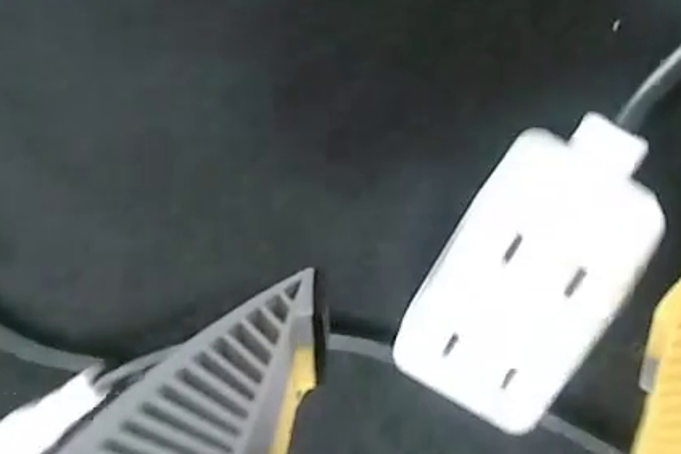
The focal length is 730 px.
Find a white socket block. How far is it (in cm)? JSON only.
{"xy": [532, 279], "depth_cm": 12.7}
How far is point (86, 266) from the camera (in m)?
0.17
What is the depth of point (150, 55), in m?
0.15
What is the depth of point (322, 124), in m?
0.15
